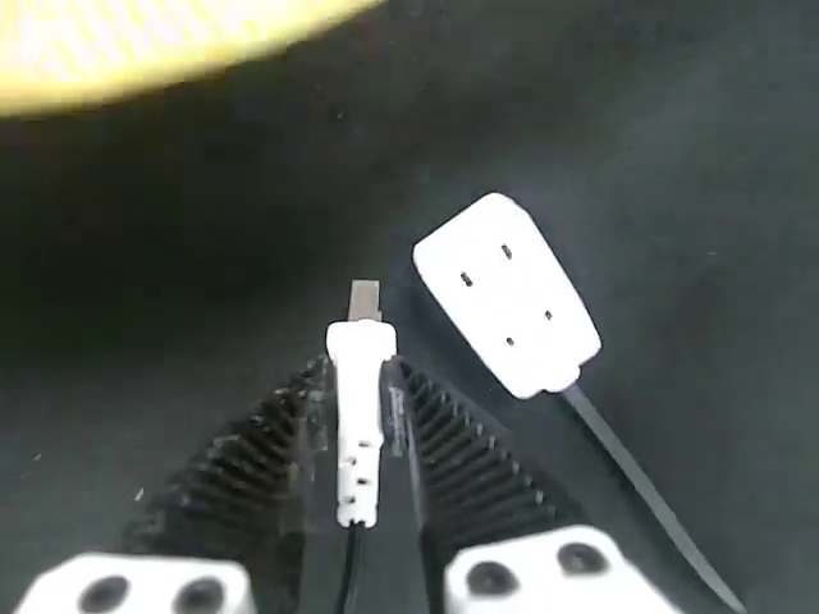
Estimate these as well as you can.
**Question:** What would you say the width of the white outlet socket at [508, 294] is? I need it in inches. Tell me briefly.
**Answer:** Maybe 1.3 inches.

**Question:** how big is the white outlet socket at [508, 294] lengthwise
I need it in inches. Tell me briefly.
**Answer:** It comes to about 2.2 inches.

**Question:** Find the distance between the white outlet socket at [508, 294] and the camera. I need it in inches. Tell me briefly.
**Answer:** 5.7 inches or so.

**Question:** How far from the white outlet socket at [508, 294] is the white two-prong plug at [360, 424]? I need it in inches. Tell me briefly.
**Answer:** It's about 2.0 inches.

